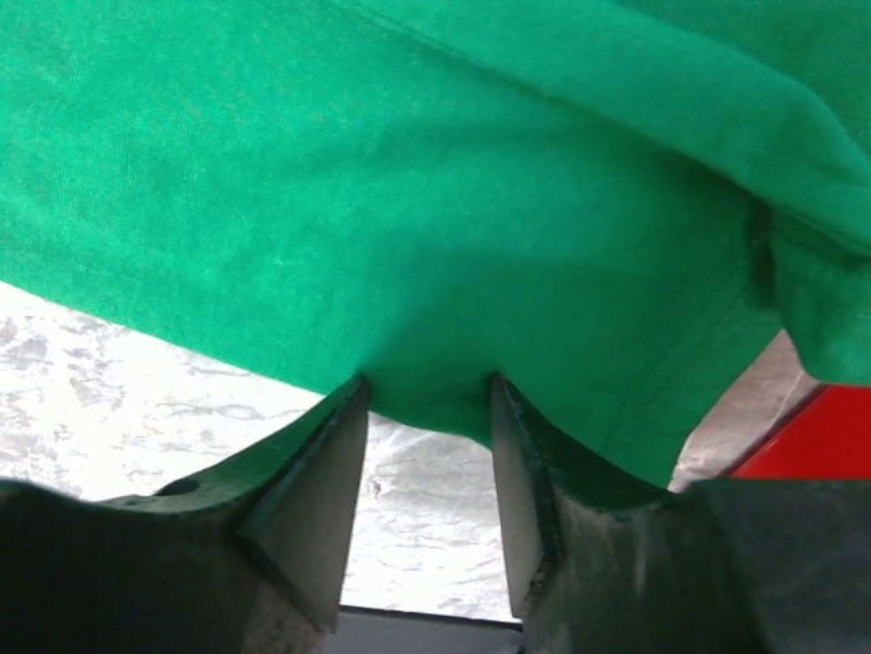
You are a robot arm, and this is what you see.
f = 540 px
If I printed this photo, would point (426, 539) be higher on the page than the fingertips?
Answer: no
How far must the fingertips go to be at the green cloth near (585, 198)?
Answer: 66 millimeters
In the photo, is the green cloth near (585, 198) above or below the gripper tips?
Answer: above
